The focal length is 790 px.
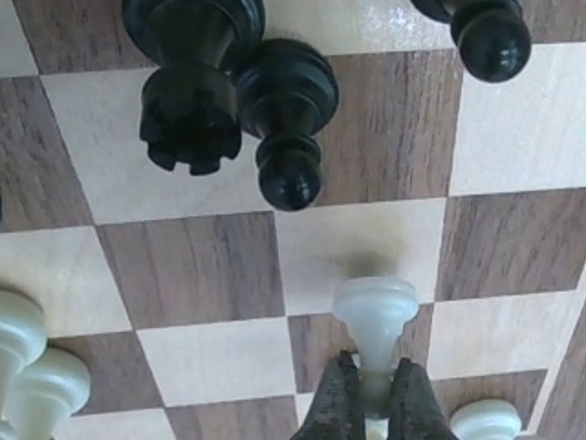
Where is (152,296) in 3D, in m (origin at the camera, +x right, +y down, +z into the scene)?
(-0.026, 0.014, 0.152)

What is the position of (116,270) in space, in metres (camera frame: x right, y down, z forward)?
(-0.031, 0.009, 0.146)

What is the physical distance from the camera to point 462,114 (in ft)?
0.404

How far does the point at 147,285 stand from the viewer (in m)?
0.149

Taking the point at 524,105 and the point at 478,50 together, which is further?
the point at 524,105

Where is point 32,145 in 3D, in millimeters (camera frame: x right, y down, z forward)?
(-38, -11, 124)

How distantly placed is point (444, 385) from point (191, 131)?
118 mm

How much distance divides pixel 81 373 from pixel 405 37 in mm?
96

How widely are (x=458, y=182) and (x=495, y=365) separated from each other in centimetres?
6.3

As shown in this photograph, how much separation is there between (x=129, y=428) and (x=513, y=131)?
0.116 metres

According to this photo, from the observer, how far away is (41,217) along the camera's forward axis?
5.33 inches

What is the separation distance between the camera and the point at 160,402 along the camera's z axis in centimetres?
18.1

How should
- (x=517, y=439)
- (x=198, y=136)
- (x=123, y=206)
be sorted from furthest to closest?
(x=517, y=439), (x=123, y=206), (x=198, y=136)

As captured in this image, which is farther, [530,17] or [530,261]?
[530,261]

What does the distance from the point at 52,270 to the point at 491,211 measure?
79 millimetres

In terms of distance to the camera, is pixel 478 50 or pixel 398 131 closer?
pixel 478 50

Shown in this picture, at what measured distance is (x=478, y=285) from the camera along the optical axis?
0.509ft

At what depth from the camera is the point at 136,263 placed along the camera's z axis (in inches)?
5.71

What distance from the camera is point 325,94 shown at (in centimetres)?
11.1

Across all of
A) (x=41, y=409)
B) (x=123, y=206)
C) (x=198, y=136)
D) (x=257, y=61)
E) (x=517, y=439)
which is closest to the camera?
(x=198, y=136)

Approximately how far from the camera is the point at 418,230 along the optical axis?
0.142 metres

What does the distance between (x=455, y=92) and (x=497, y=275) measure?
48 millimetres

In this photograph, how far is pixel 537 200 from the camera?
5.44 inches
